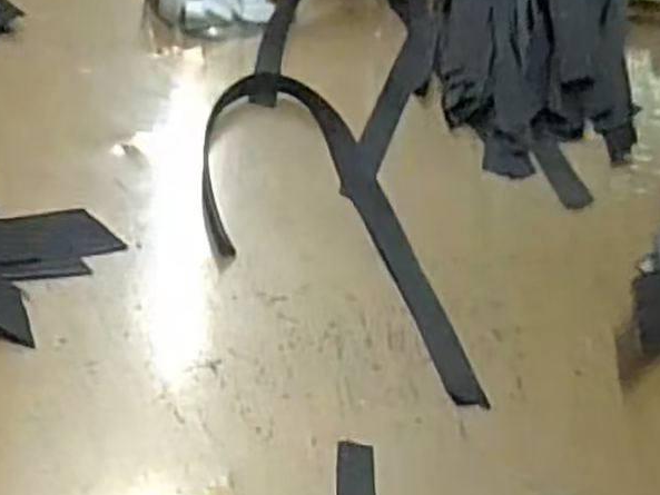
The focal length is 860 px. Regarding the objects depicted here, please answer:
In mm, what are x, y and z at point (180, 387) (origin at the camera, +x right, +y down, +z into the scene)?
(-70, 66, 396)

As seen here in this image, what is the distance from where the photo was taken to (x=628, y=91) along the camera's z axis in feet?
1.865

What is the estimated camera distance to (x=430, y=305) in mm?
451

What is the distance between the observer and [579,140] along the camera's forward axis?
542mm

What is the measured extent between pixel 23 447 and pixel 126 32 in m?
0.287

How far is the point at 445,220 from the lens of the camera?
1.586 feet

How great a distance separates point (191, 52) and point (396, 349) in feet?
0.767

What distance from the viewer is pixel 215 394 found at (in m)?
0.398

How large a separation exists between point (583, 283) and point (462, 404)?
0.105m

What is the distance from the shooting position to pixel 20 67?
0.509 meters

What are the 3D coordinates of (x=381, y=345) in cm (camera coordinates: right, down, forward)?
(2.4, 4.8, 43.2)

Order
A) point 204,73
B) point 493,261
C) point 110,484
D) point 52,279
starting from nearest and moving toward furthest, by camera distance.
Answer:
1. point 110,484
2. point 52,279
3. point 493,261
4. point 204,73

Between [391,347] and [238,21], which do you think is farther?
[238,21]

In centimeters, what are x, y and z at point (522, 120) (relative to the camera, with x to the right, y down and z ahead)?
(11.0, -7.4, 53.5)

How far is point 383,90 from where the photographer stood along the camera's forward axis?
53.7 cm

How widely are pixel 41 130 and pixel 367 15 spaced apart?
237 millimetres

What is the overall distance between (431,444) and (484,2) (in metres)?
0.289

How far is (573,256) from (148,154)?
0.237m

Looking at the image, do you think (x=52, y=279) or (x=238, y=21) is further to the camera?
(x=238, y=21)

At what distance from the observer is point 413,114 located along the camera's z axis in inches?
21.28

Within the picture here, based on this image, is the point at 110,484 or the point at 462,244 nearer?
the point at 110,484

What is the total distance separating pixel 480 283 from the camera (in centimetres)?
46.4

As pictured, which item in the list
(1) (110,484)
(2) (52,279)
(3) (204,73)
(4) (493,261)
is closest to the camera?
(1) (110,484)
